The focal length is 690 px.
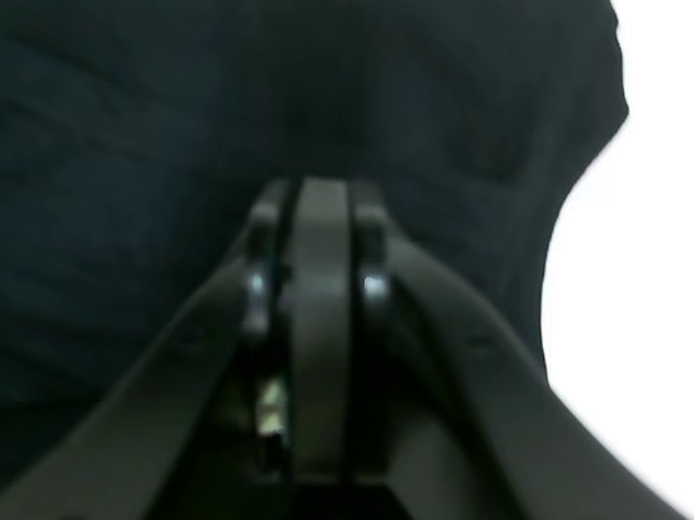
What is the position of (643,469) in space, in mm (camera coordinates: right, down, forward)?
(80, 57, 184)

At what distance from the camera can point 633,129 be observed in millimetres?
197

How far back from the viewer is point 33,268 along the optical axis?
205mm

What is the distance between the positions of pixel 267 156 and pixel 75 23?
0.249 feet

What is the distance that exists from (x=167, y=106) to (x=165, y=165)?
0.060ft

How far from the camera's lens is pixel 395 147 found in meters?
0.194

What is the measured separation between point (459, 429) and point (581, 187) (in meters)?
0.139

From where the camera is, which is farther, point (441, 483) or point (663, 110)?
point (663, 110)

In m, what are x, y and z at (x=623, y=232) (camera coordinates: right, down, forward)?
(0.077, -0.007, 0.194)

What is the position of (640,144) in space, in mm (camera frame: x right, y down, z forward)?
(83, -33, 197)

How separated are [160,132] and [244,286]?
5.06 inches

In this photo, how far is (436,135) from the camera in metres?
0.195

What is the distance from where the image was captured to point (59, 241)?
0.206 m

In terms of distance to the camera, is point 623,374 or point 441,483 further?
point 623,374

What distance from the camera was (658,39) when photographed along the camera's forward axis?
20.0 centimetres

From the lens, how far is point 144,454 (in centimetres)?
6.6

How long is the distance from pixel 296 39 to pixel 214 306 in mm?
135

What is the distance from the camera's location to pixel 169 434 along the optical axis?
0.226 ft

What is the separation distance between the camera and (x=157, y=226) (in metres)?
0.207

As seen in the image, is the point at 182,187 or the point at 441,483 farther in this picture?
the point at 182,187

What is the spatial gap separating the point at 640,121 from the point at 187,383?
0.166 m
